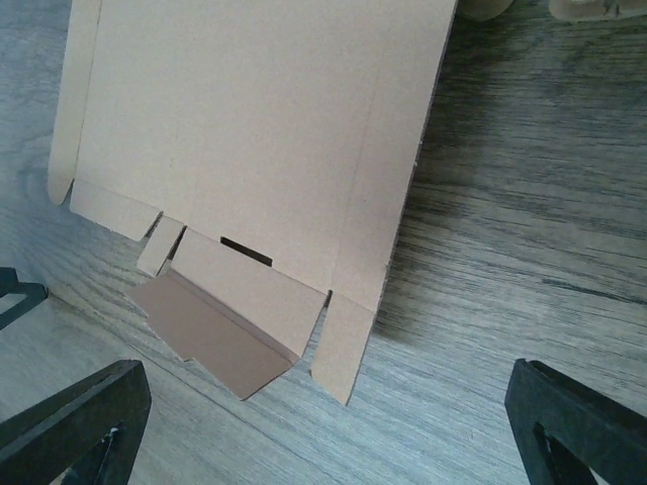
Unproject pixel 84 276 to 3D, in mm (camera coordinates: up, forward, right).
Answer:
(-29, 331, -201)

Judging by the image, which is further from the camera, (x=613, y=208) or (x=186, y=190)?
(x=186, y=190)

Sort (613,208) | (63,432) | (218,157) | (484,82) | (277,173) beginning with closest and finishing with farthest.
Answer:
1. (63,432)
2. (613,208)
3. (484,82)
4. (277,173)
5. (218,157)

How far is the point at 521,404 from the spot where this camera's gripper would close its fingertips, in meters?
0.048

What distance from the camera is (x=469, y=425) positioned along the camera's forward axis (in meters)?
0.166

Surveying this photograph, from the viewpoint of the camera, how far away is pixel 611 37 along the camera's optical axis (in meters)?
0.146

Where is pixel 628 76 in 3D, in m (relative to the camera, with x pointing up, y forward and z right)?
(0.061, 0.143, 0.112)

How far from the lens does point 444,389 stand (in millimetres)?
172

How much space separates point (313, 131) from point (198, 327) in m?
0.115

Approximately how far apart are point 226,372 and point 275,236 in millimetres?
71

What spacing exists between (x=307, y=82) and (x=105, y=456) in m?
0.184

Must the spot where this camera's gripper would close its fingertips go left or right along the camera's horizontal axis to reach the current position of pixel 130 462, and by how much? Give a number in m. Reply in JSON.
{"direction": "left", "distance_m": 0.047}

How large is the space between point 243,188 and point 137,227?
11.0cm

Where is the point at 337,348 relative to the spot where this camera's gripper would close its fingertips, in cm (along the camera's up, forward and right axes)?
(-1.1, 7.4, 0.5)

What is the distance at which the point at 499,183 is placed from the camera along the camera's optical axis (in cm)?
16.4

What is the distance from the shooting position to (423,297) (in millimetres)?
179

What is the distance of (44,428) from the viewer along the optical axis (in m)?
0.066

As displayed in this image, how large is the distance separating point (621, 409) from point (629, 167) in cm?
11.0

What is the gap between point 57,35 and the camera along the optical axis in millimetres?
376

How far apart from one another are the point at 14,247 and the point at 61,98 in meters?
0.170

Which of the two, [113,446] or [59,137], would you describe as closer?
[113,446]

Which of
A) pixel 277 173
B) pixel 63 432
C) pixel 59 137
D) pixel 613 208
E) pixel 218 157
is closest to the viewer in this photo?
pixel 63 432

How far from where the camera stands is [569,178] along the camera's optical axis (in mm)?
151

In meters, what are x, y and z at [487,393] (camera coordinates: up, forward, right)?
(-0.063, 0.163, 0.069)

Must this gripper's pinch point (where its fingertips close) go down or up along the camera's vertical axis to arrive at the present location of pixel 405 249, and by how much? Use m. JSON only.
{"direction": "up", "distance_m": 0.031}

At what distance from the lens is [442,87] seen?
179 mm

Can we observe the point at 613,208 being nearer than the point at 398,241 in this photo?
Yes
